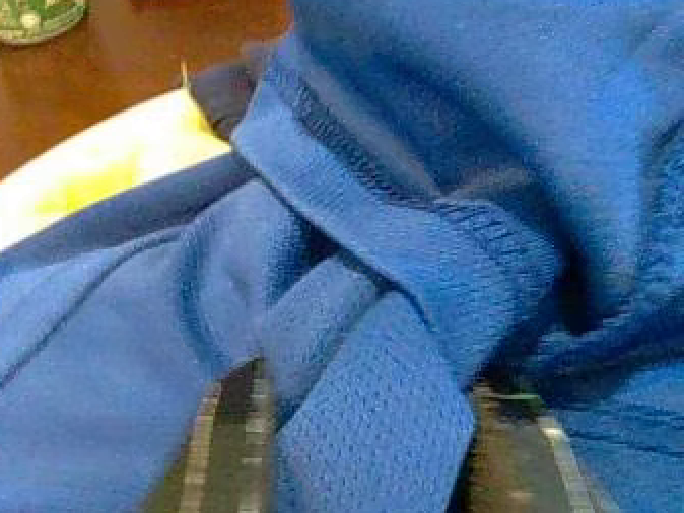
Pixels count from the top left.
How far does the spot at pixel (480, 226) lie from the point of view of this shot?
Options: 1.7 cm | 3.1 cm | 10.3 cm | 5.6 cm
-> 10.3 cm
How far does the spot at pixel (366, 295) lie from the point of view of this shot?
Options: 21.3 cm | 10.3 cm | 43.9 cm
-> 10.3 cm
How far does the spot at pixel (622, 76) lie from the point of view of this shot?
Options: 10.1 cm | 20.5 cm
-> 10.1 cm
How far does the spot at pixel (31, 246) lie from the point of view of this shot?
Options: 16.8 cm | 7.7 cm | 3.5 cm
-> 16.8 cm
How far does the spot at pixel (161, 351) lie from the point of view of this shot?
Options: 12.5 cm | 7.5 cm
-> 12.5 cm
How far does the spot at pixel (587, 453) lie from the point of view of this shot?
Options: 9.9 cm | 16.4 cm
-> 9.9 cm
